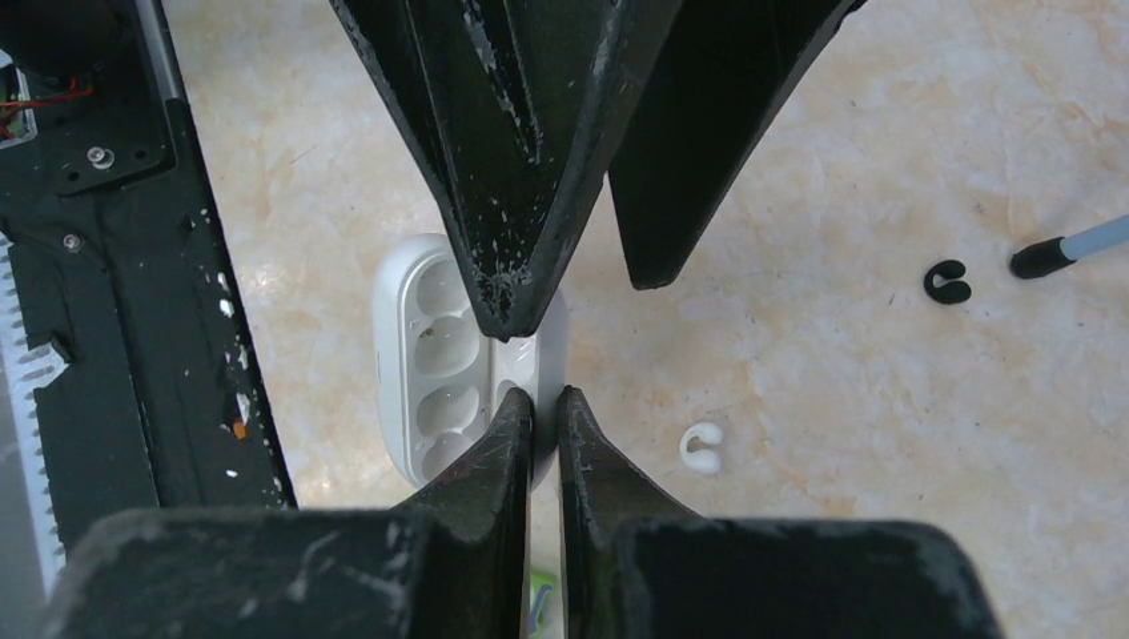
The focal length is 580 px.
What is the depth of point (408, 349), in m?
0.130
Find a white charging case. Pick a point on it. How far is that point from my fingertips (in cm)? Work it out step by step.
Where the fingertips would meet: pixel (549, 403), depth ≈ 14.9 cm
White charging case: pixel (449, 372), depth ≈ 13.7 cm
Ahead = object depth − fingertip depth = 13.7 − 14.9 = -1.2 cm
Right of the fingertips ≈ -2.3 cm
Down from the fingertips ≈ -0.9 cm
Distance = √(ahead² + right² + down²) = √((-1.2)² + (-2.3)² + (-0.9)²) = 2.7 cm
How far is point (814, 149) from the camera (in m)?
0.359
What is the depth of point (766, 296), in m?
0.340
